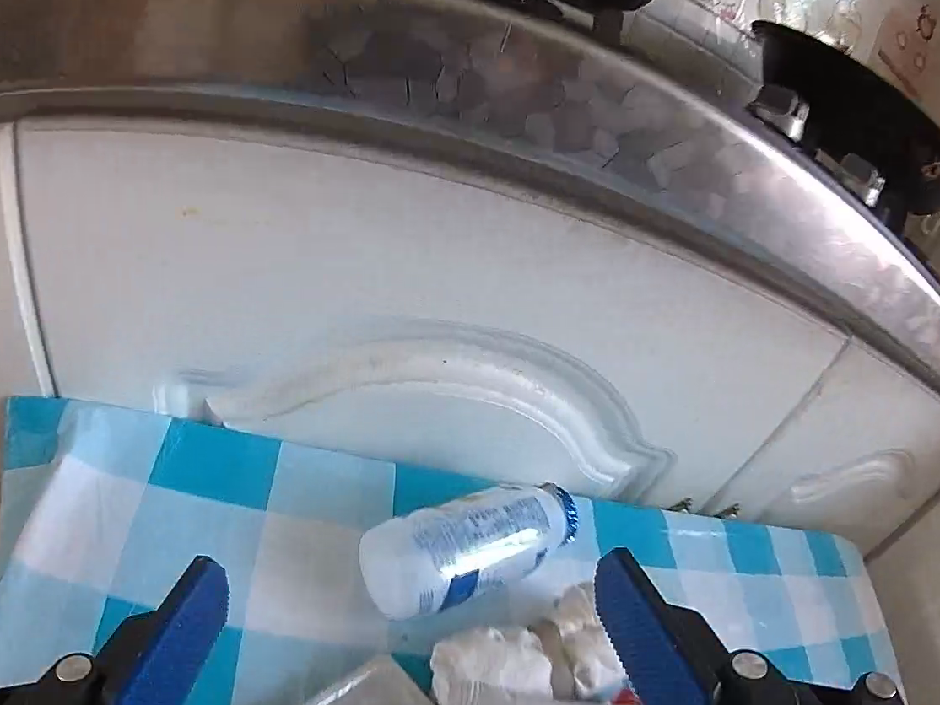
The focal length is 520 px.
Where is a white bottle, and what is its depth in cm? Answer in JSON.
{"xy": [429, 560], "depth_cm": 18.3}
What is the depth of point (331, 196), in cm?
16.4
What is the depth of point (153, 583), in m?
0.180
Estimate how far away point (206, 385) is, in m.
0.224
